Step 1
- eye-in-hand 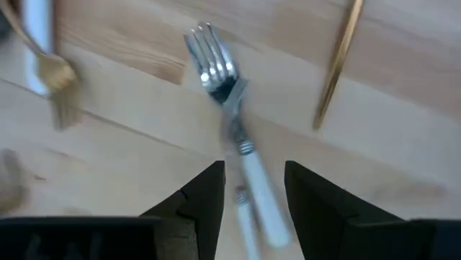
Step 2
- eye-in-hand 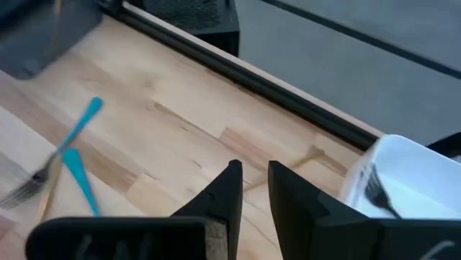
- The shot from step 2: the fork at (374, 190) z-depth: 29 centimeters
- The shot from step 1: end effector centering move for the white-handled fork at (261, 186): right by 1 centimeter / down by 4 centimeters
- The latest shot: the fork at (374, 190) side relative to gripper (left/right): right
